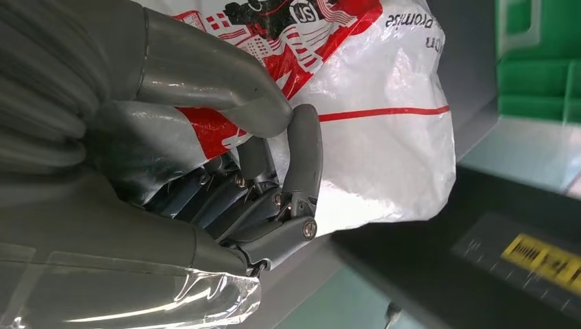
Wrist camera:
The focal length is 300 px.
The range from the camera to point (533, 190) is 9.3 in.
The depth at point (329, 284) is 11.9 in.
Between point (505, 242) and point (459, 42), the one closer to the camera is point (505, 242).
The depth of point (500, 255) is 8.1 in.
The camera sees point (542, 291) at a depth of 7.0 in.
The straight-line distance between point (500, 255) and point (576, 92) is 10.8 in.
